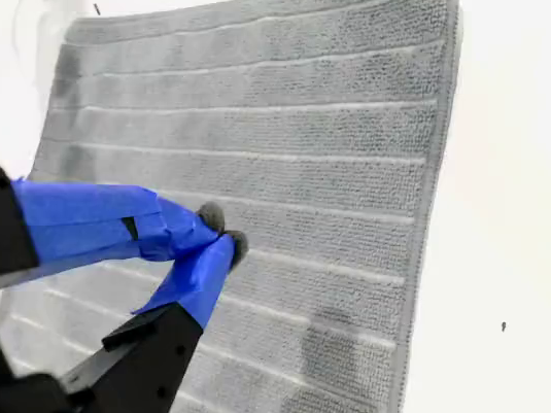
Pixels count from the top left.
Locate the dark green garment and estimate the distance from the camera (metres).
The camera can't see the dark green garment from here.
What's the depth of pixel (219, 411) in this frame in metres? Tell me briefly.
Approximately 0.213 m.
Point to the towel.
(277, 110)
